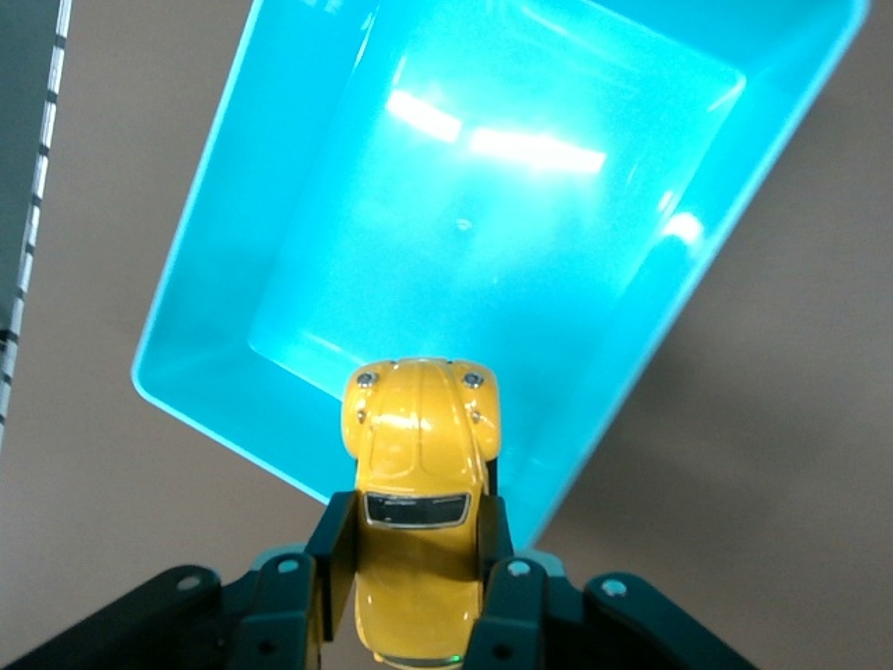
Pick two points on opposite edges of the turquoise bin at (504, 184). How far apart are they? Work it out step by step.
Actual span ≈ 24.6 cm
Opposite edges: (241, 45), (682, 303)
Span in the image = √((682 - 241)² + (303 - 45)²) = 511 px
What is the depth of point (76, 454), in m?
0.457
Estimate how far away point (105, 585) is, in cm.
48.1
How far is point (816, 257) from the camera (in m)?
0.317
